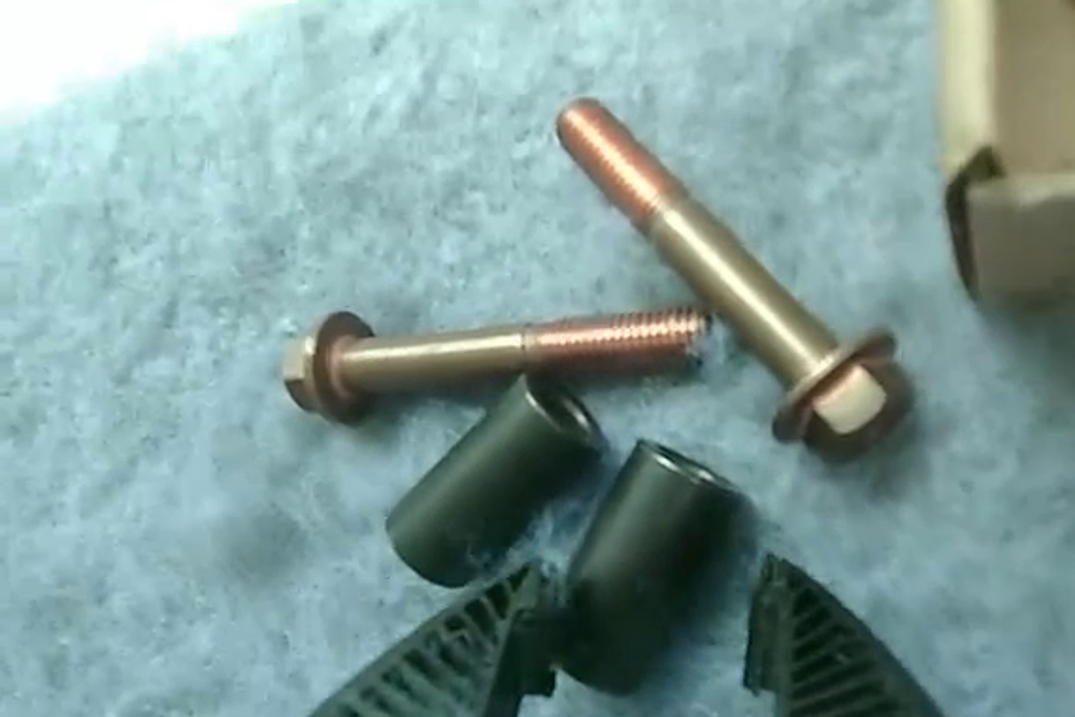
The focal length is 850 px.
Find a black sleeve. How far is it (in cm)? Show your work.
Position in the image: (645, 538)
Opposite edges: (584, 539), (691, 603)
Size in pixels = √((691 − 584)² + (603 − 539)²) = 125 px
Actual size ≈ 1.9 cm
Depth = focal length × actual size ÷ size in pixels = 850 × 1.9 ÷ 125 = 12.9 cm
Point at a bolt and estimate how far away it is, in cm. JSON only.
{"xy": [496, 350], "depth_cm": 14.0}
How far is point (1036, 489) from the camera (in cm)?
11.3
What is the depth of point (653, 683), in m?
0.132
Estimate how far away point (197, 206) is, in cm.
18.4
